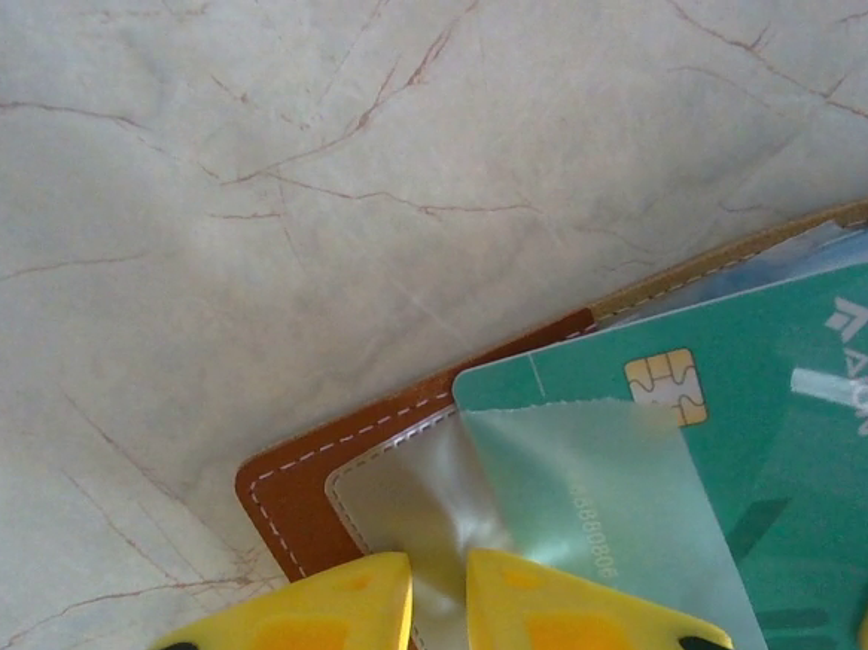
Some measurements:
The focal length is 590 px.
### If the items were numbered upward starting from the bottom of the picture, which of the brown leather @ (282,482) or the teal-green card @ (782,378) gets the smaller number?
the brown leather

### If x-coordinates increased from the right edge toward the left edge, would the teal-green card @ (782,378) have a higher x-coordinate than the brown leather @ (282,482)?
no

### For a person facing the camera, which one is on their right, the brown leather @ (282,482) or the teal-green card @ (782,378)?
the brown leather

